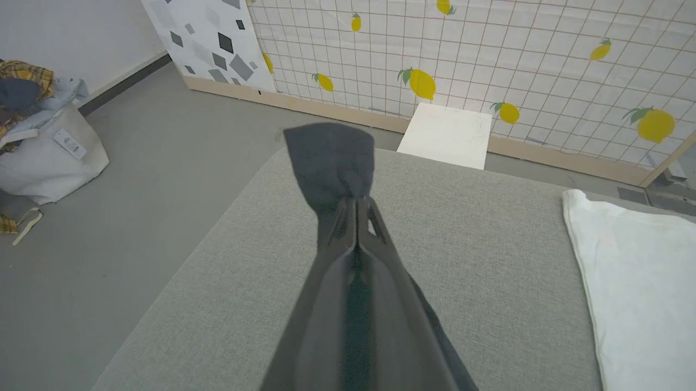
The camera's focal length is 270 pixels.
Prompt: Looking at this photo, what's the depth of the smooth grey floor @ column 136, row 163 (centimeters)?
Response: Roughly 96.2 cm.

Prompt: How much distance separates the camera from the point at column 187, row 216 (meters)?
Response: Depth: 0.790 m.

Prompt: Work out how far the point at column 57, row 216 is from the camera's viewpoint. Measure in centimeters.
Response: Approximately 83.2 cm.

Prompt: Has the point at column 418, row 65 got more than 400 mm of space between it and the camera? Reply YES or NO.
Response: YES.

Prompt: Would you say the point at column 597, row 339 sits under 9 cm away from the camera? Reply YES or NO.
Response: NO.

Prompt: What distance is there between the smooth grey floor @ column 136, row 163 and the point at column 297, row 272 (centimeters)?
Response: Somewhere around 99.5 cm.

